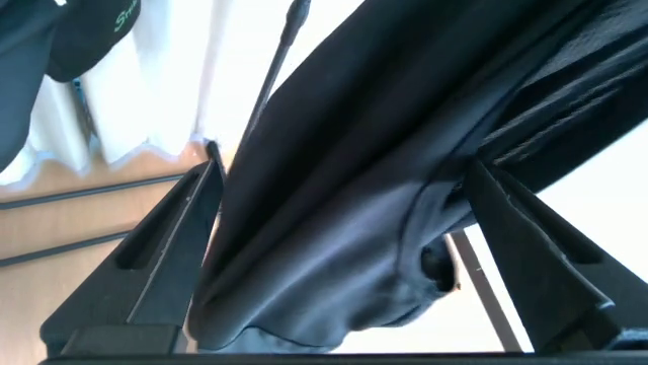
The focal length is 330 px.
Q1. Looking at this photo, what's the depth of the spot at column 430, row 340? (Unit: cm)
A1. approx. 133.2 cm

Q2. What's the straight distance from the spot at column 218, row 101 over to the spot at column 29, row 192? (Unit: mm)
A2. approx. 632 mm

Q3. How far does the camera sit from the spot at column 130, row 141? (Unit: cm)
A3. approx. 108.9 cm

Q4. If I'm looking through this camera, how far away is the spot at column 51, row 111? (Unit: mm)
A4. approx. 817 mm

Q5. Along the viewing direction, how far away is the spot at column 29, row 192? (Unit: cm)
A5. approx. 100.5 cm

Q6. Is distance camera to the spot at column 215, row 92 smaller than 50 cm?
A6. no

